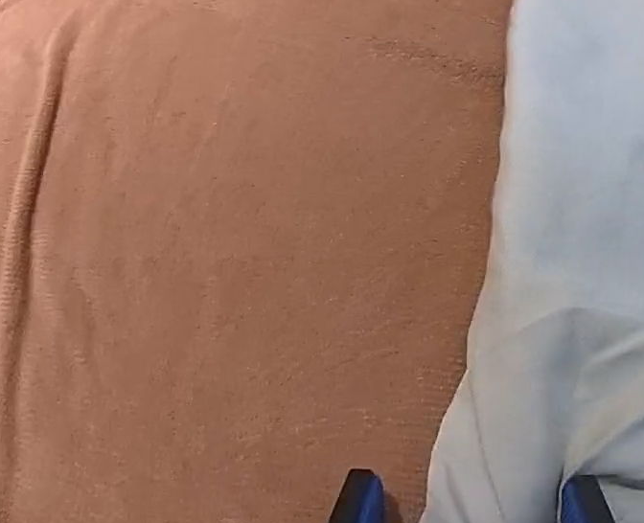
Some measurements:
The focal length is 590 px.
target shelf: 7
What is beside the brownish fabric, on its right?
A pale white cloth
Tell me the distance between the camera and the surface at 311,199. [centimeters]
17.4
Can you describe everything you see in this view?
A brownish-orange fabric with a few creases fills most of the view. A pale bluish-white cloth runs down the right side, with folds near the bottom. Two dark gripper fingertips with blue parts show at the bottom edge.
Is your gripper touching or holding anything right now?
The right fingertip seems to be touching the pale cloth, but the fingers are apart and no firm grip is visible.
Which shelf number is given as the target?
The target is shelf 7.
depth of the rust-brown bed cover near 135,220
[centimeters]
18.1
